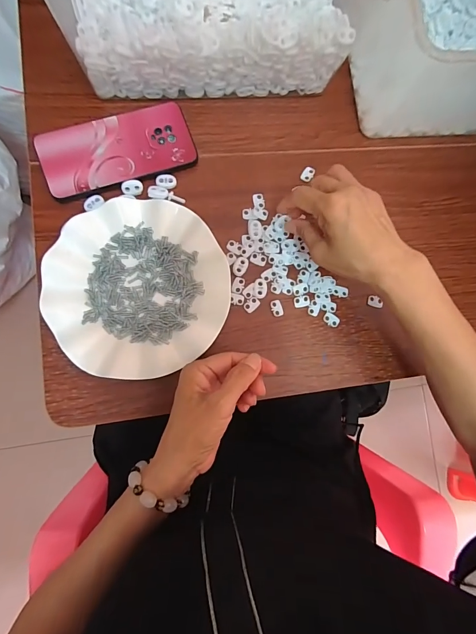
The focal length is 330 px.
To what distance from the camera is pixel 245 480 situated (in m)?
0.395

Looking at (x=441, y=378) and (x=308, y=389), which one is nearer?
(x=441, y=378)

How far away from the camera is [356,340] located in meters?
0.388

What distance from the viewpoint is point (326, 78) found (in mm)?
388

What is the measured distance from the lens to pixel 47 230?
35.9 cm

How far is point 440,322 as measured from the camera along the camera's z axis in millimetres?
295

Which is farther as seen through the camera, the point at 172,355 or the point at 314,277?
the point at 314,277

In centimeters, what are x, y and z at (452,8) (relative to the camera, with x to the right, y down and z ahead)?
(27.9, -40.0, 42.8)

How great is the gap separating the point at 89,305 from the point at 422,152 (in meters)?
0.447

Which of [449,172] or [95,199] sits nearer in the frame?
[95,199]

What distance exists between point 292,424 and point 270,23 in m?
0.433

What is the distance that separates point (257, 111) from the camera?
1.332 feet

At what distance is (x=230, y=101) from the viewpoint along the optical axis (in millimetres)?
403

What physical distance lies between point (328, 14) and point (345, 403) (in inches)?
29.03

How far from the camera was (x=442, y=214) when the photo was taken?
1.377 ft

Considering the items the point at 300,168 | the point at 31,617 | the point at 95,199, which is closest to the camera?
the point at 31,617

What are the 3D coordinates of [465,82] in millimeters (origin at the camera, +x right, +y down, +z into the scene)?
(282, -290, 409)

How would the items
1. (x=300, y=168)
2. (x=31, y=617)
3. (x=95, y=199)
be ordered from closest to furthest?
(x=31, y=617) < (x=95, y=199) < (x=300, y=168)

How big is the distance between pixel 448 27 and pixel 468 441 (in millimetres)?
507

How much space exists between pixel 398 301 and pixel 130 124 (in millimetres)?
341

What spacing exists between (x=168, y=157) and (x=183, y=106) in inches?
2.90

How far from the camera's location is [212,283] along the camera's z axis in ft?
1.171

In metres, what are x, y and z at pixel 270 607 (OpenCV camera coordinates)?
(0.034, 0.304, 0.345)
